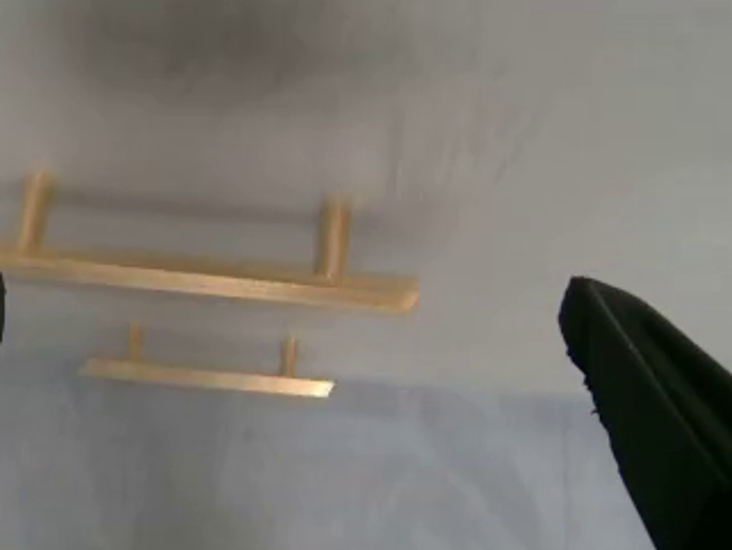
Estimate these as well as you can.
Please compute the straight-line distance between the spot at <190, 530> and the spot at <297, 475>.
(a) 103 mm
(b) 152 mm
a

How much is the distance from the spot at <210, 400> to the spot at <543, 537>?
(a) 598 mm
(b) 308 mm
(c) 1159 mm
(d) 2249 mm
b

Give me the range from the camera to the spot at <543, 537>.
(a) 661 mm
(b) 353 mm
a

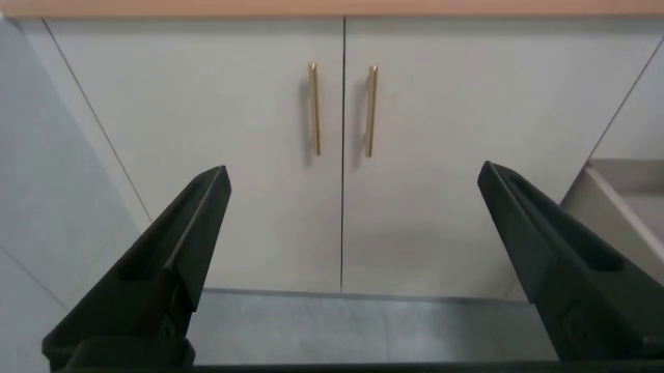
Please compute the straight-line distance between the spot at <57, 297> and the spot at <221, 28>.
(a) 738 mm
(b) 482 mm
b

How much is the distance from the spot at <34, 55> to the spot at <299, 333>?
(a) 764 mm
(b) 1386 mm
a

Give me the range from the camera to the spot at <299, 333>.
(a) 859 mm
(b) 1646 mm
a

